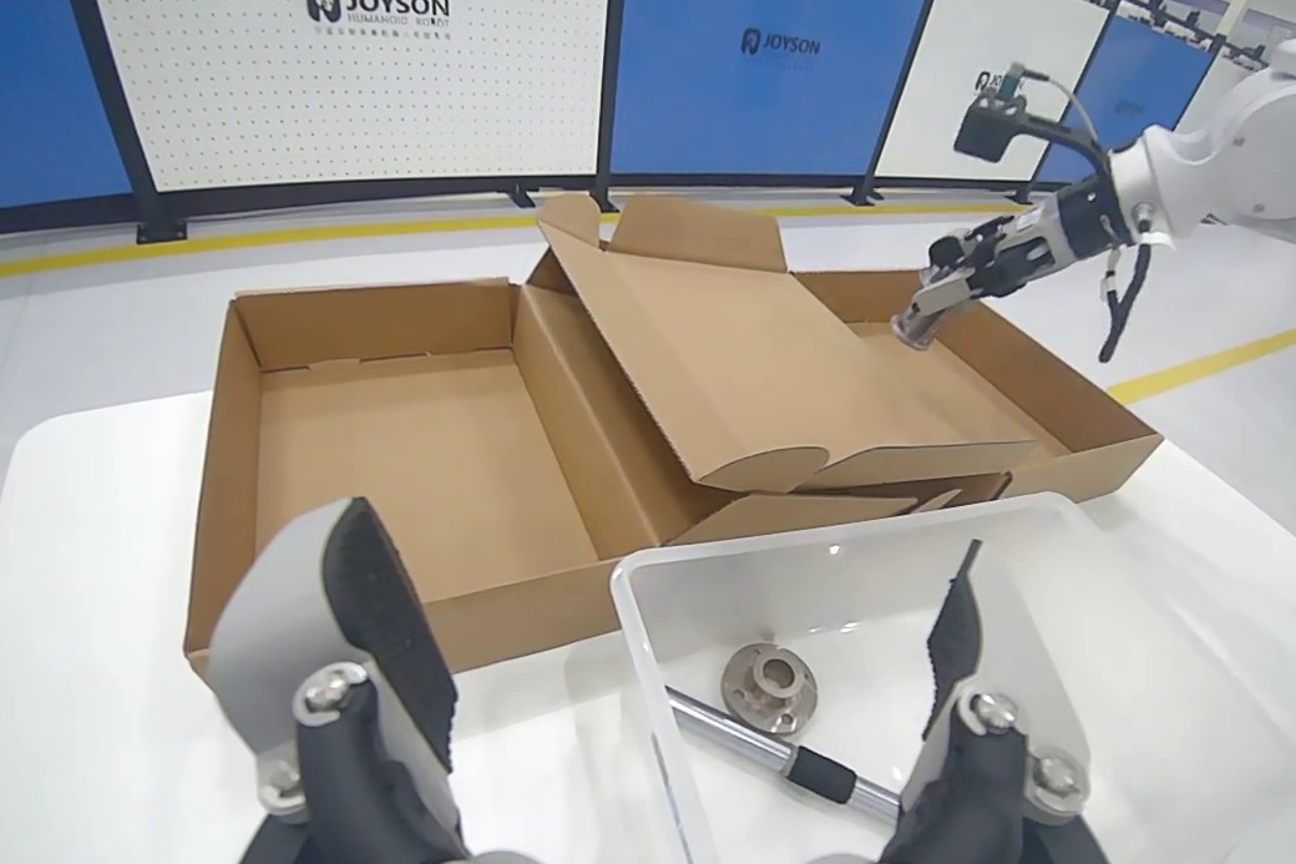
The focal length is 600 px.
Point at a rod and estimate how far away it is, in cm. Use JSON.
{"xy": [783, 757], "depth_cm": 32.4}
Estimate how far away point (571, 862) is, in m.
0.288
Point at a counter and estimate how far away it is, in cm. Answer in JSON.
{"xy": [80, 791], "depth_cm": 28.1}
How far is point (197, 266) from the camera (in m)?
1.672
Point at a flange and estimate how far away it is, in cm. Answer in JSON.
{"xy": [774, 681], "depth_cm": 34.7}
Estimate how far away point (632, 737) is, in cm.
33.3
